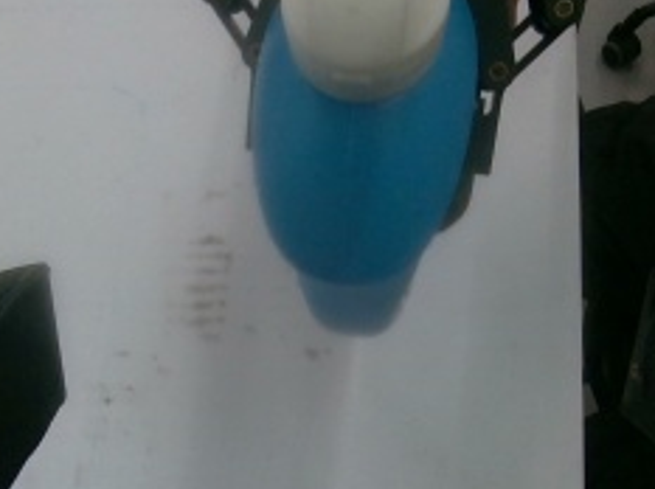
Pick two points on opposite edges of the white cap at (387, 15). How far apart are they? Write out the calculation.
Actual span ≈ 3.1 cm
Opposite edges: (282, 15), (445, 15)
Apparent span = 445 - 282 = 163 px
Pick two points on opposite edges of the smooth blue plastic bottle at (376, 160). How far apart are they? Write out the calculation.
Actual span ≈ 5.0 cm
Opposite edges: (257, 160), (462, 160)
Apparent span = 462 - 257 = 205 px
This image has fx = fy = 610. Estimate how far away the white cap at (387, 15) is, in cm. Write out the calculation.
Distance = focal length * actual span / apparent span = 610 * 3.1 / 163 = 11.6 cm
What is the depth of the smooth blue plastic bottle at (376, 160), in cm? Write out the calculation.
Distance = focal length * actual span / apparent span = 610 * 5.0 / 205 = 14.9 cm
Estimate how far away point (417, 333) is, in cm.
37.7
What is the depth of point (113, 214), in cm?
42.9
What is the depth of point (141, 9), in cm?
47.2
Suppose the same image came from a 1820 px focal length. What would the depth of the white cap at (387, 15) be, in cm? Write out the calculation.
Distance = focal length * actual span / apparent span = 1820 * 3.1 / 163 = 34.6 cm
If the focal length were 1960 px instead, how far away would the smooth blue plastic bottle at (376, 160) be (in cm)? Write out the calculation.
Distance = focal length * actual span / apparent span = 1960 * 5.0 / 205 = 47.8 cm
